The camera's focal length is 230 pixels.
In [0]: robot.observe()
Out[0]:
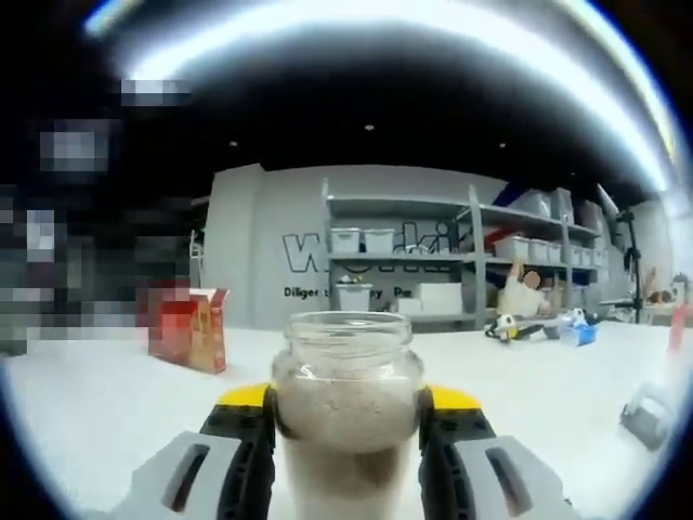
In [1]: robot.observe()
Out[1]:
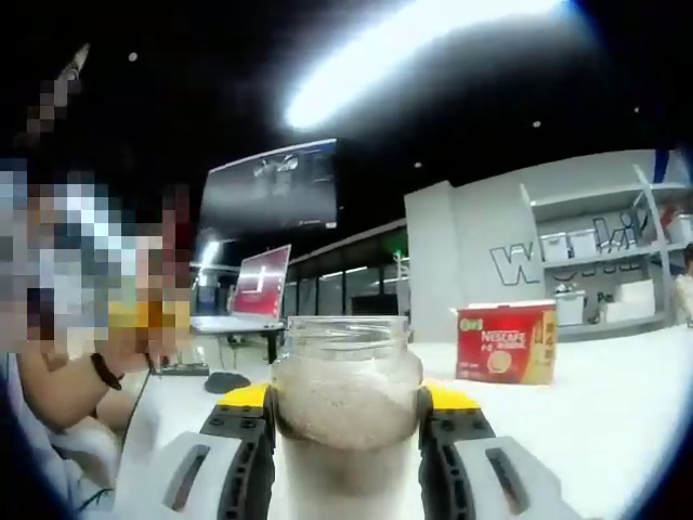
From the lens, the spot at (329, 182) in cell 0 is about 8.8 feet away.
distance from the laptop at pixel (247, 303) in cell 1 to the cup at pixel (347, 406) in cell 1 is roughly 2.6 feet
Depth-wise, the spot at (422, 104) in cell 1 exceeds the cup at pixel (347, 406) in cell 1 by 4.7 feet.
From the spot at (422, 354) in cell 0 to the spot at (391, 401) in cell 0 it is 1.9 feet.
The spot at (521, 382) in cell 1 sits 1.1 feet from the camera.
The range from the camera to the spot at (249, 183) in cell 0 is 8.2 feet.
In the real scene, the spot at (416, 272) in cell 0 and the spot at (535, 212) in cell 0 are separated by 5.9 feet, point to point.
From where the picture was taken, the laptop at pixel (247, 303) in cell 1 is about 2.5 feet away.
